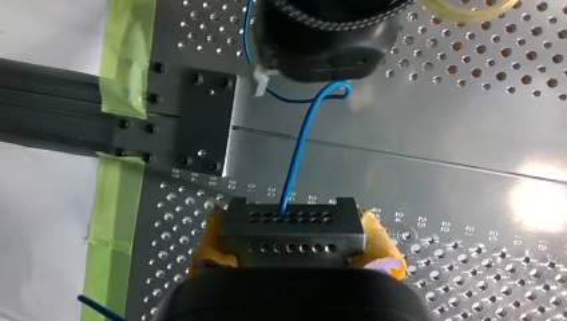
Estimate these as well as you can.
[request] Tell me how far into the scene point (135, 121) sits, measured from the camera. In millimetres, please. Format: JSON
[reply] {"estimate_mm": 407}
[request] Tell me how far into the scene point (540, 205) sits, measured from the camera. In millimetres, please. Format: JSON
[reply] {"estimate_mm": 341}
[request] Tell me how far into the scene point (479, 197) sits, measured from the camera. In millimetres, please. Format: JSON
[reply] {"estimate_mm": 350}
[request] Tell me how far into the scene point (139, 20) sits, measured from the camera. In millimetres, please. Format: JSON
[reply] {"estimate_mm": 398}
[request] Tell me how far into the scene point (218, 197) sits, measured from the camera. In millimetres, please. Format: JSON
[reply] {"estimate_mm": 395}
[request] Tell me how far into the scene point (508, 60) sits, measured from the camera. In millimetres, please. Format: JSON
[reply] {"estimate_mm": 338}
